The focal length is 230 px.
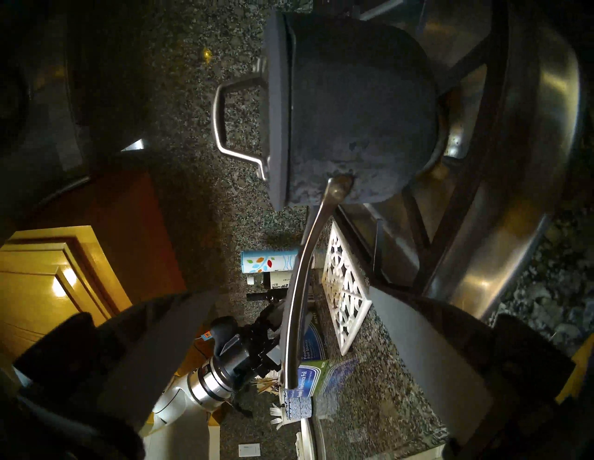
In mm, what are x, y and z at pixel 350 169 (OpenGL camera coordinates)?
(36, 37, -139)

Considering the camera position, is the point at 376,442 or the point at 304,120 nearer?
the point at 304,120

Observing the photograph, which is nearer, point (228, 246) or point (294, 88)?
point (294, 88)

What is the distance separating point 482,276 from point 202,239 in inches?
28.92

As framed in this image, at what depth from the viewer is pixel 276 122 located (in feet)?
0.39

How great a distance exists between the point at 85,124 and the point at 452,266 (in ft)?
2.57

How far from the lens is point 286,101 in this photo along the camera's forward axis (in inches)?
4.33

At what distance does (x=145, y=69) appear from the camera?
17.72 inches

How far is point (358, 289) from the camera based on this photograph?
31.2 centimetres

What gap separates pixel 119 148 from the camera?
1.754ft

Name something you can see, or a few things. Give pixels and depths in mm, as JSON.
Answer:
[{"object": "handle", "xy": [297, 273], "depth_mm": 168}]

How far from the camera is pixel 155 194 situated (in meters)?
0.62

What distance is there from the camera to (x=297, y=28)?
0.341 feet

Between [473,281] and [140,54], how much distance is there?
71.0 centimetres

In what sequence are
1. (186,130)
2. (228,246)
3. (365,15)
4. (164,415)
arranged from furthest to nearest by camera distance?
(228,246) → (186,130) → (164,415) → (365,15)

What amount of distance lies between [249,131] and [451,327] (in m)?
0.60

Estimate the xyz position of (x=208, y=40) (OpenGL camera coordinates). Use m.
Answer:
(-0.193, 0.424, -0.443)

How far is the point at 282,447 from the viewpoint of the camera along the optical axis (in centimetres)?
100.9
